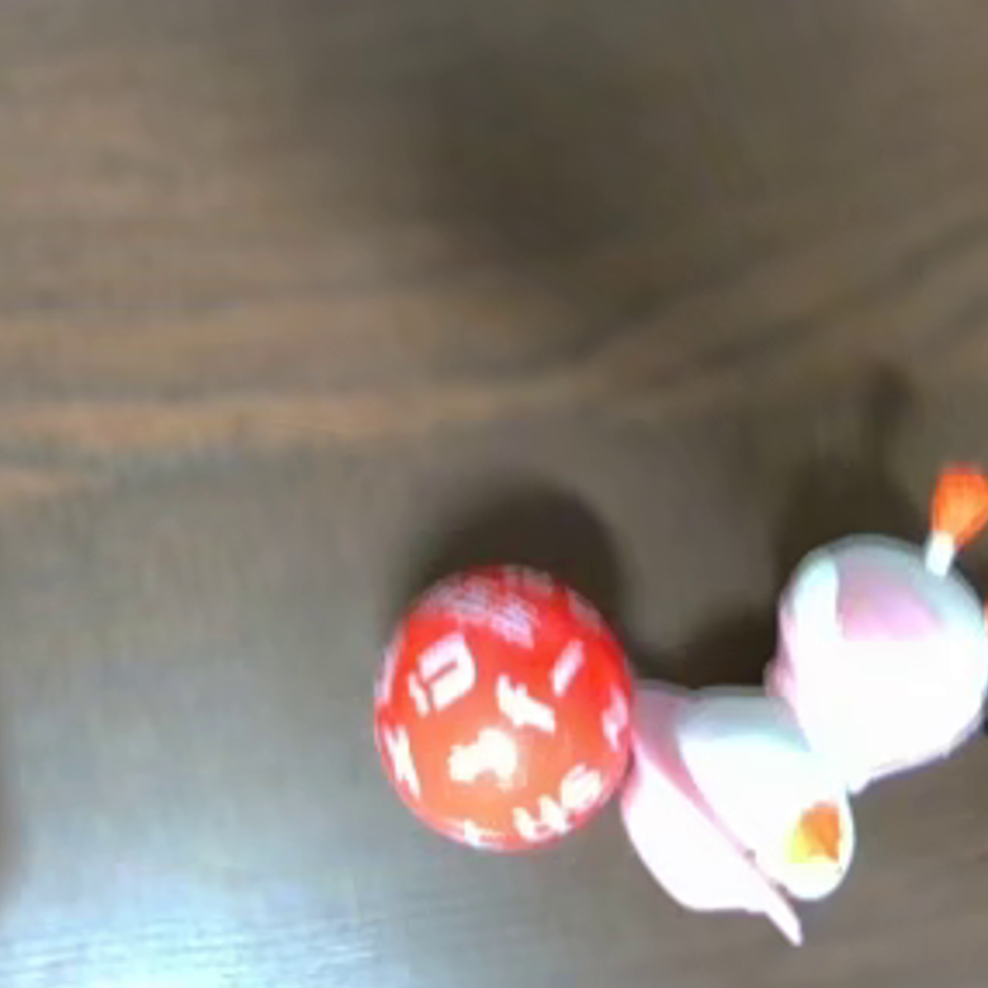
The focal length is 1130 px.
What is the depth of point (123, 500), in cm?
31.4
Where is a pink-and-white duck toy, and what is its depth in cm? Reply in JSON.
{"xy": [754, 757], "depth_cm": 26.8}
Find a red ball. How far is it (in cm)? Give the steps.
Position in the image: (507, 684)
Endpoints: (504, 566), (504, 847)
Size in the image = 847 - 566 = 281 px
True size ≈ 6.4 cm
Depth = focal length · true size / size in the image = 1130 · 6.4 / 281 = 25.7 cm
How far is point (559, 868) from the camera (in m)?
0.304
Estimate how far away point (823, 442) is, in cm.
33.0
